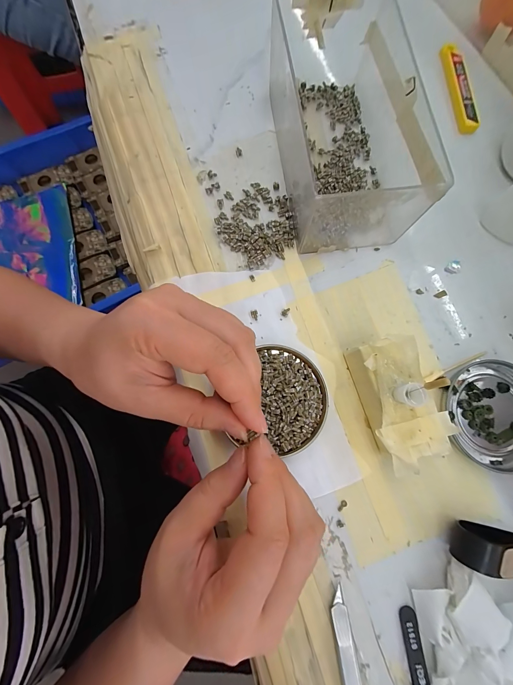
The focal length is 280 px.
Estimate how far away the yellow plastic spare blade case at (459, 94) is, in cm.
27.6
